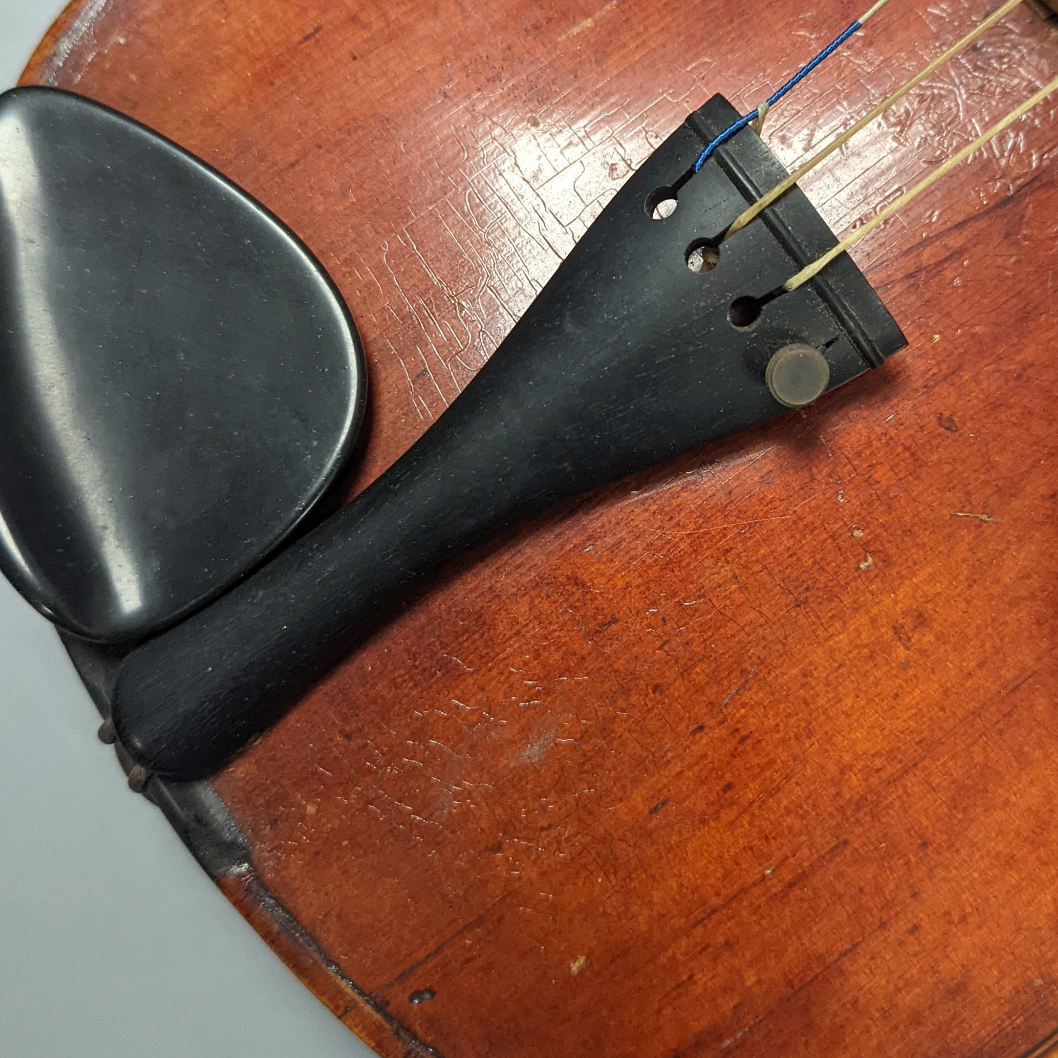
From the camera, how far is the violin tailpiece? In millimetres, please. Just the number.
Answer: 294
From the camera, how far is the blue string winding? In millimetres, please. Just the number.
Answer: 315
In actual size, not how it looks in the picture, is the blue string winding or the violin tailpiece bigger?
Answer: violin tailpiece
